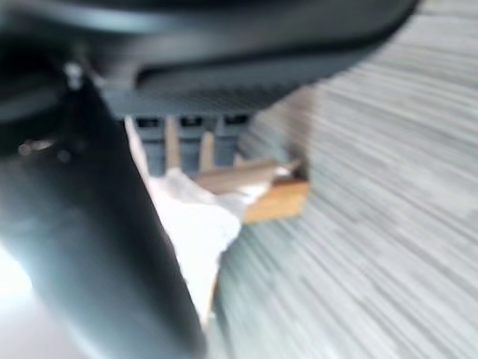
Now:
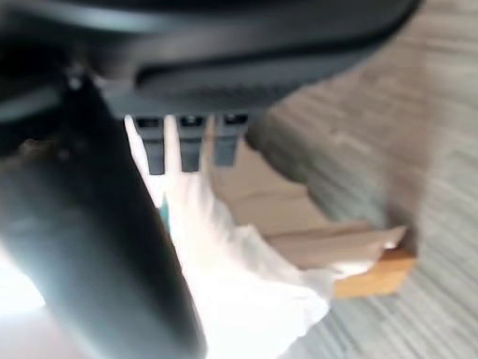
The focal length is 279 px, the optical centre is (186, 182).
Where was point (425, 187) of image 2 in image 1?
[311, 125]
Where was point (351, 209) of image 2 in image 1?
[264, 153]
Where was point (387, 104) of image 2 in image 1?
hidden
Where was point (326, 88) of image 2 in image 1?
hidden
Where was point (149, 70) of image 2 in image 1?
on the gripper
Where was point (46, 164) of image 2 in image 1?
on the gripper
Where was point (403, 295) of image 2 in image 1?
[303, 214]
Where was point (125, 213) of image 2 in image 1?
on the gripper
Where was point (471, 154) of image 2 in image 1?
[336, 93]
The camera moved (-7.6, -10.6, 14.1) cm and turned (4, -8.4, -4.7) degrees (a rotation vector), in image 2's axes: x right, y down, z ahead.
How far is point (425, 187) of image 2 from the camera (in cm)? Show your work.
In image 1: (311, 125)
Lens distortion: small
Corrected for the turn = (311, 125) rotated by (-4, 8.4, 4.7) degrees = (366, 154)
Disparity in x = 366 - 425 = -59 px
Pixels from centre = 366 - 186 = 180 px
Depth = (focal length × move right - pixels from centre × move ahead) / disparity = (279 × (-7.6) - 180 × 14.1) / (-59) = (-2120.4 - 2538) / (-59) = -4658.4 / (-59) = 79.0 cm
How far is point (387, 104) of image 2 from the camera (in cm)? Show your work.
In image 1: hidden, so can't triangulate
Estimated depth ≈ 89.4 cm
